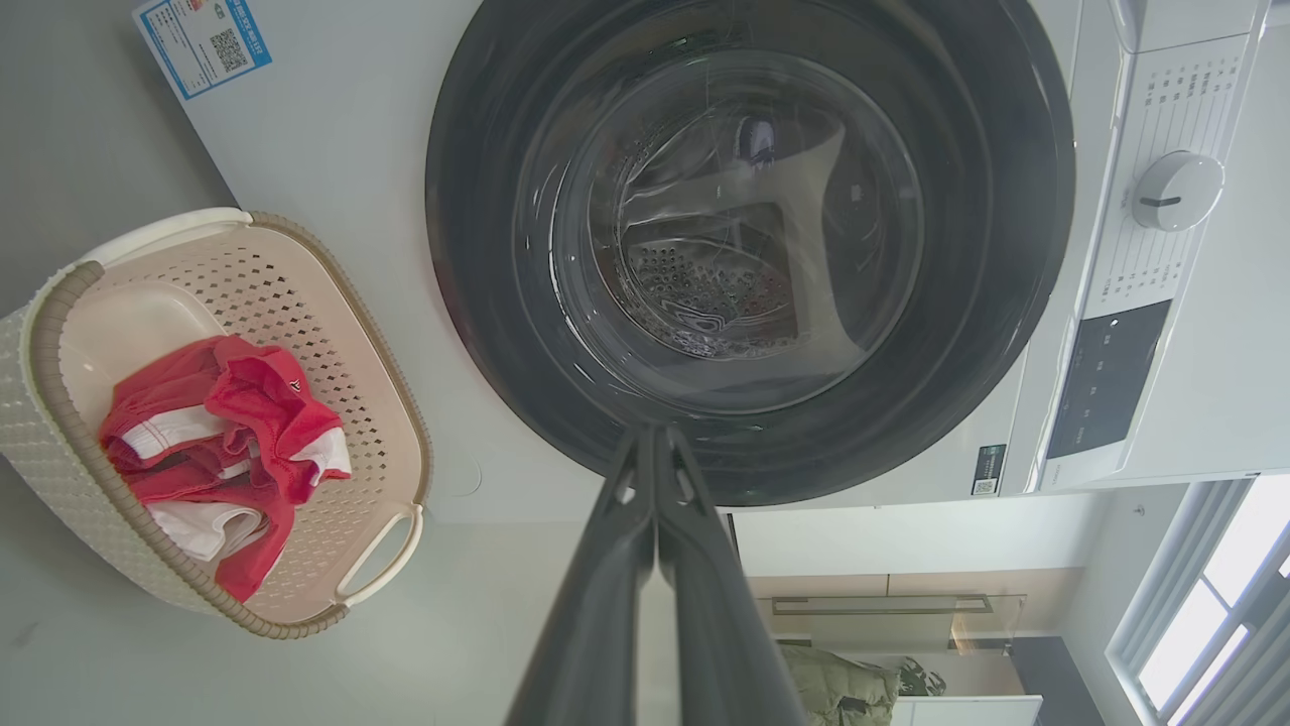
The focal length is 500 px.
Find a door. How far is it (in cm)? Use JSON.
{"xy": [484, 301], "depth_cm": 39.6}
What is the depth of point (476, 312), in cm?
40.0
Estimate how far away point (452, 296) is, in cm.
39.7
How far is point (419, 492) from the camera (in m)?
0.440
